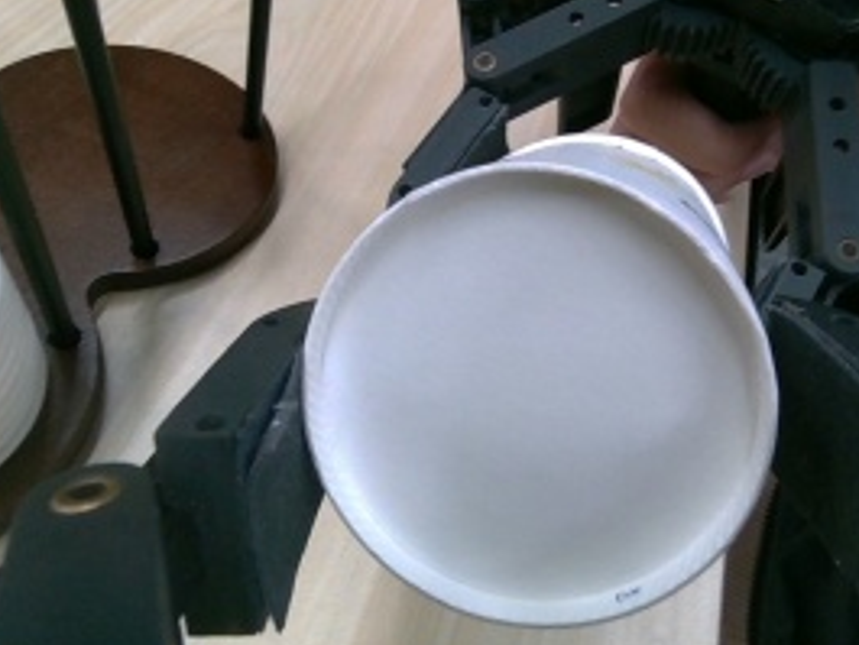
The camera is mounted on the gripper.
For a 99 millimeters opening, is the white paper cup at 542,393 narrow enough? yes
